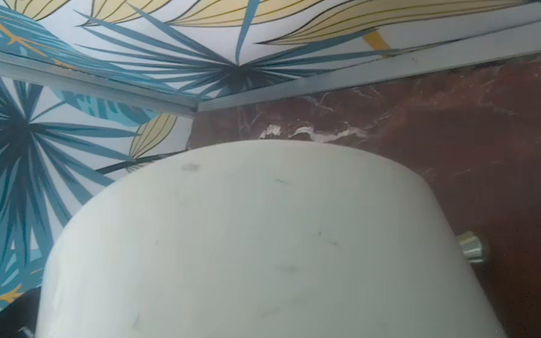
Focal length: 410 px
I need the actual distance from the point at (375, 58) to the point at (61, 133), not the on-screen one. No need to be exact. 57 centimeters
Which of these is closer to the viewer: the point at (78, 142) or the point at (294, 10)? the point at (294, 10)
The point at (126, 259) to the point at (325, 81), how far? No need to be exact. 36 centimeters
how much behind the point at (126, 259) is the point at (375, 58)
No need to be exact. 25 centimeters
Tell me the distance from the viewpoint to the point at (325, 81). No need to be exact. 47 centimeters
